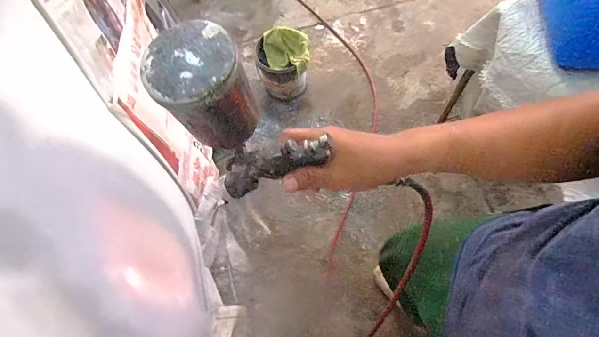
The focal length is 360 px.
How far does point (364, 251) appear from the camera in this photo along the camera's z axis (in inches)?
56.79

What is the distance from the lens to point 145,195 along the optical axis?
731mm

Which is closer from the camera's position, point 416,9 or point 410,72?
point 410,72

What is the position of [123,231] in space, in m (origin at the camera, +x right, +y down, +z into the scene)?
(-0.306, 0.110, 0.617)

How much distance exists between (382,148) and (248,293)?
1.190m

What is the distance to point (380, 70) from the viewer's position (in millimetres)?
1757

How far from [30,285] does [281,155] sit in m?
0.324

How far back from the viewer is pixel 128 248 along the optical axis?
61.6cm

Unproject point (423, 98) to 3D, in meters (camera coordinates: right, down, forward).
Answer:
(0.587, -0.333, 1.683)

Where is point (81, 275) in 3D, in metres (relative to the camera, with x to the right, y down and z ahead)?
(-0.297, 0.146, 0.484)

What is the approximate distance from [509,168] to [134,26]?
0.934 metres

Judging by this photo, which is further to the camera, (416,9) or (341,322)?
(416,9)

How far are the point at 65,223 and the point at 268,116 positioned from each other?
1.218 m

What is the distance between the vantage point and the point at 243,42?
188.4 centimetres

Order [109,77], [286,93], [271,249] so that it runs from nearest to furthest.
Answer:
[109,77] → [271,249] → [286,93]

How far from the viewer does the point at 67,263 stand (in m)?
0.464

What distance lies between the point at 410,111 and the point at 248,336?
4.025 ft

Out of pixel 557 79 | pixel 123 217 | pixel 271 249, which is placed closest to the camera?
pixel 123 217

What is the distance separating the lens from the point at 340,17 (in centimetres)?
191.0

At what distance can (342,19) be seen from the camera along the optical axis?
6.244 ft

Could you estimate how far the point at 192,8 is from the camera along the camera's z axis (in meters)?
2.199

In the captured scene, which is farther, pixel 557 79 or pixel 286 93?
pixel 286 93

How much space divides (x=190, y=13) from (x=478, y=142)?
221.8cm
